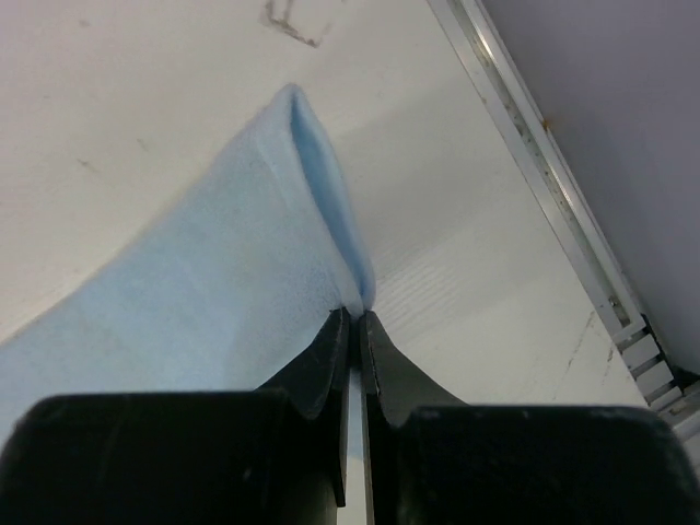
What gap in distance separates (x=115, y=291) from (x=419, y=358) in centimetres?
23.2

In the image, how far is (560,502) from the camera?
29 millimetres

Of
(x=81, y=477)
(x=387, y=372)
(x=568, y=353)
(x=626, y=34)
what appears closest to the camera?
(x=81, y=477)

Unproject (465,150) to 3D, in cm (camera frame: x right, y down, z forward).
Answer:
(7.9, -8.8, 31.9)

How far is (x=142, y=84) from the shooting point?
293 millimetres

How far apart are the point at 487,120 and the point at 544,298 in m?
0.145

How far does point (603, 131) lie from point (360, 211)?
0.187 m

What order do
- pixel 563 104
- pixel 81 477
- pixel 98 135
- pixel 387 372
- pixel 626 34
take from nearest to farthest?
pixel 81 477 < pixel 387 372 < pixel 626 34 < pixel 98 135 < pixel 563 104

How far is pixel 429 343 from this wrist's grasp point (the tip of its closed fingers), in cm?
20.2

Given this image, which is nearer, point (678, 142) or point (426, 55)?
point (678, 142)

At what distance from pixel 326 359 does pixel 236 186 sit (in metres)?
0.226

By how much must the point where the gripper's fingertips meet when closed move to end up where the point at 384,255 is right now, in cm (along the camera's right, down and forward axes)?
(2.1, -2.8, 17.6)

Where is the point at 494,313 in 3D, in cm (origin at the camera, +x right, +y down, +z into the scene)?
(10.8, 3.5, 34.0)

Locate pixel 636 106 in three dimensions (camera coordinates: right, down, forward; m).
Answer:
(0.179, -0.105, 0.274)

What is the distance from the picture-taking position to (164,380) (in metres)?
0.308

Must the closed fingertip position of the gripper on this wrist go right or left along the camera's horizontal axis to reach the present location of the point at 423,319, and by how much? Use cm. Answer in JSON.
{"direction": "right", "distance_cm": 5.2}

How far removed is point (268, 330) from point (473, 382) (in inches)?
6.73

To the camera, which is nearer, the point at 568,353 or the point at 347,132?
the point at 347,132

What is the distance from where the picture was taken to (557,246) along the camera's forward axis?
337 millimetres

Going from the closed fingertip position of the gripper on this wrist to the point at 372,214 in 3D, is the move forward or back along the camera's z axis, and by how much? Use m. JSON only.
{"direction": "forward", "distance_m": 0.170}

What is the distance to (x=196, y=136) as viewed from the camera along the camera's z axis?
11.83 inches

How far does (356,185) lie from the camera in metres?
0.315

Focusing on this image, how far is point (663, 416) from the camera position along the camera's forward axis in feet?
1.253

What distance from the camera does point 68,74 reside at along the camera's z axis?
0.288 meters

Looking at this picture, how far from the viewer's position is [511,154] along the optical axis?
0.322 meters

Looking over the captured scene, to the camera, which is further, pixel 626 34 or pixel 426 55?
pixel 426 55

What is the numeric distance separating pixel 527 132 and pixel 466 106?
66 millimetres
